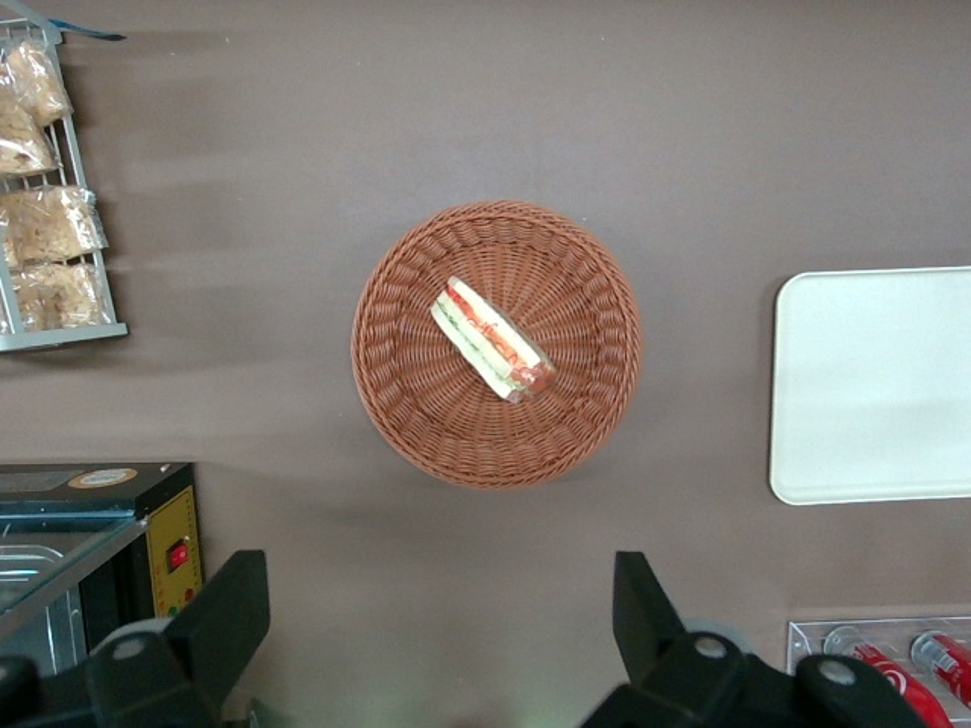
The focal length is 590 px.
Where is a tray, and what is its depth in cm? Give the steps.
Position in the image: (871, 387)
Edge pixels: (870, 270), (870, 499)
Apparent span = 499 - 270 = 229 px
Real span: about 25.7 cm
Distance = focal length * real span / apparent span = 590 * 25.7 / 229 = 66.2 cm
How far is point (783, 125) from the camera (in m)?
0.60
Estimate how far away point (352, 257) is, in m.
0.61
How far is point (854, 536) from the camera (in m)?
0.67
